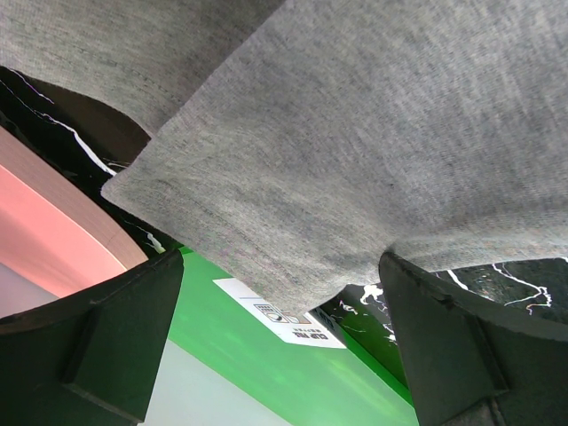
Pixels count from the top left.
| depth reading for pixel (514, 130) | 0.085 m |
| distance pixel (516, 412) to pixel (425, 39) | 0.081 m |
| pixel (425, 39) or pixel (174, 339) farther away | Pixel (174, 339) |
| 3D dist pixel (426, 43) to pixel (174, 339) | 0.368 m |
